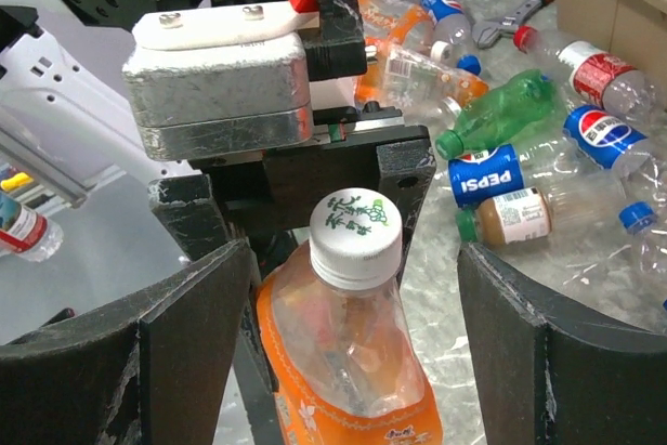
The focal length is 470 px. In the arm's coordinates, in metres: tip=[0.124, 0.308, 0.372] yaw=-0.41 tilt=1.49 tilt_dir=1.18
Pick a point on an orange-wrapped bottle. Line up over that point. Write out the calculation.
Orange-wrapped bottle: at (355, 394)
Where the gripper would land: (354, 251)
Offset right in the picture ≈ -0.011 m
Offset up in the picture ≈ -0.034 m
Picture right, in the arm's axes = (cos(yaw), sin(yaw)) = (cos(-0.41), sin(-0.41)) = (0.917, -0.399)
Picture up, in the arm's axes = (-sin(yaw), cos(yaw)) = (0.399, 0.917)
Move = offset right × picture right + offset up × picture up = -0.011 × (0.917, -0.399) + (-0.034) × (0.399, 0.917) = (-0.024, -0.027) m
New position = tip + move = (0.124, 0.308) + (-0.024, -0.027) = (0.100, 0.281) m
Length of the move = √((-0.024)² + (-0.027)²) = 0.036 m
Lined up before moving (within 0.02 m)? 0.036 ≥ 0.02, so no
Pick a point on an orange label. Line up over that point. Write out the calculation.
Orange label: at (321, 430)
Where the gripper would land: (354, 251)
Offset right in the picture ≈ -0.025 m
Offset up in the picture ≈ -0.045 m
Picture right, in the arm's axes = (cos(yaw), sin(yaw)) = (cos(-0.41), sin(-0.41)) = (0.917, -0.399)
Picture up, in the arm's axes = (-sin(yaw), cos(yaw)) = (0.399, 0.917)
Move = offset right × picture right + offset up × picture up = -0.025 × (0.917, -0.399) + (-0.045) × (0.399, 0.917) = (-0.041, -0.031) m
New position = tip + move = (0.124, 0.308) + (-0.041, -0.031) = (0.083, 0.277) m
Length of the move = √((-0.041)² + (-0.031)²) = 0.051 m
Lined up before moving (within 0.02 m)? 0.051 ≥ 0.02, so no
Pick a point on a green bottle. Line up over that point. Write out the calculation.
Green bottle: at (514, 105)
Where the gripper would land: (354, 251)
Offset right in the picture ≈ 0.094 m
Offset up in the picture ≈ 0.326 m
Picture right, in the arm's axes = (cos(yaw), sin(yaw)) = (cos(-0.41), sin(-0.41)) = (0.917, -0.399)
Picture up, in the arm's axes = (-sin(yaw), cos(yaw)) = (0.399, 0.917)
Move = offset right × picture right + offset up × picture up = 0.094 × (0.917, -0.399) + 0.326 × (0.399, 0.917) = (0.216, 0.261) m
New position = tip + move = (0.124, 0.308) + (0.216, 0.261) = (0.340, 0.569) m
Length of the move = √(0.216² + 0.261²) = 0.339 m
Lined up before moving (within 0.02 m)? 0.339 ≥ 0.02, so no
